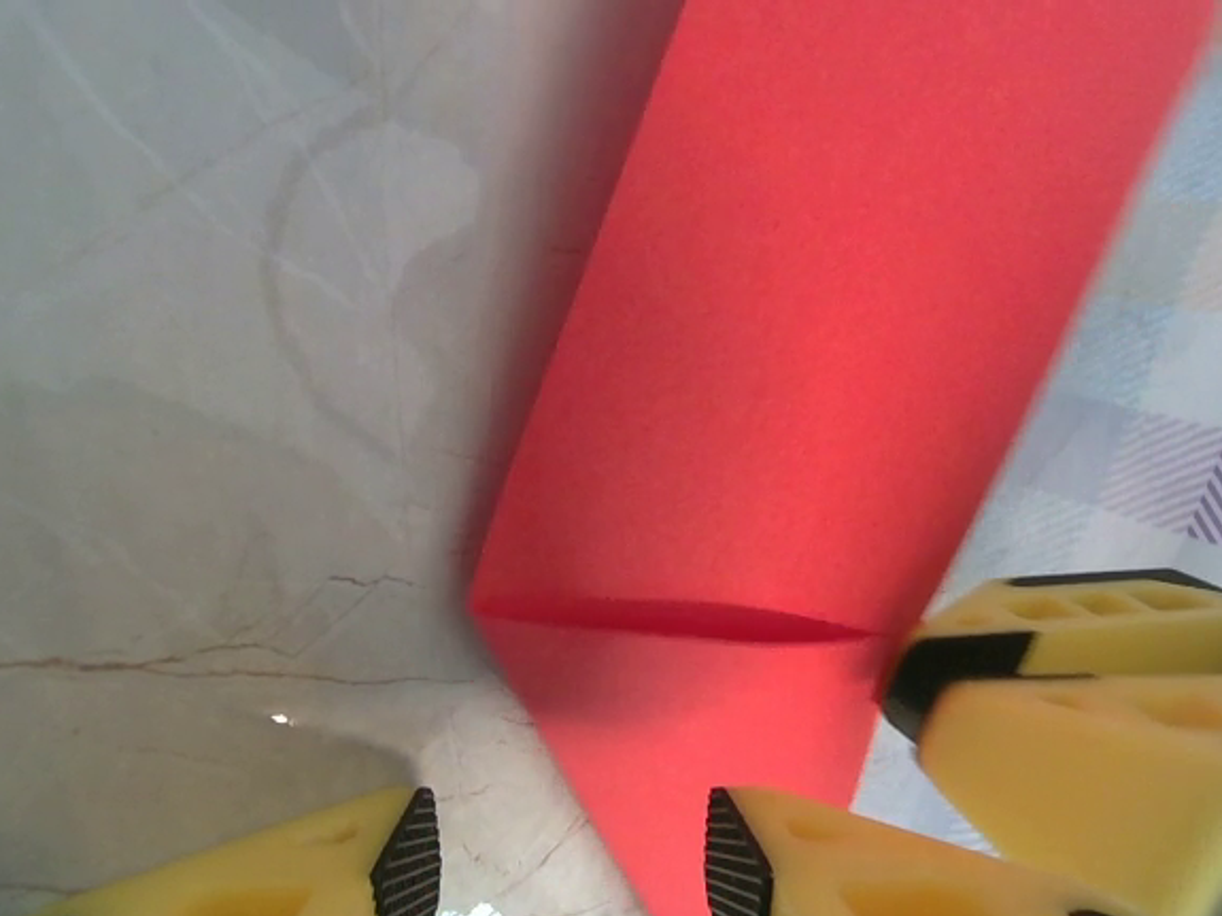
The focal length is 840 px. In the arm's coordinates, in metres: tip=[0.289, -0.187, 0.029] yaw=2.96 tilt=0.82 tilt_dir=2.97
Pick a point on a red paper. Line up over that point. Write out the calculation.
Red paper: pixel (870, 196)
Going straight down, the gripper lands at: (493, 773)
Gap right in the picture: about 0.053 m
Gap up in the picture: about 0.063 m
Picture right, in the arm's axes = (cos(yaw), sin(yaw)) = (cos(2.96), sin(2.96)) = (-0.984, 0.181)
Picture up, in the arm's axes = (-sin(yaw), cos(yaw)) = (-0.181, -0.984)
Move = gap right * picture right + gap up * picture up = 0.053 * (-0.984, 0.181) + 0.063 * (-0.181, -0.984) = (-0.064, -0.052) m
Goal = tip + move = (0.289, -0.187) + (-0.064, -0.052) = (0.225, -0.239) m
Distance to move = sqrt((-0.064)^2 + (-0.052)^2) = 0.082 m
Lined up to begin with (within 0.02 m)? 0.082 >= 0.02, so no
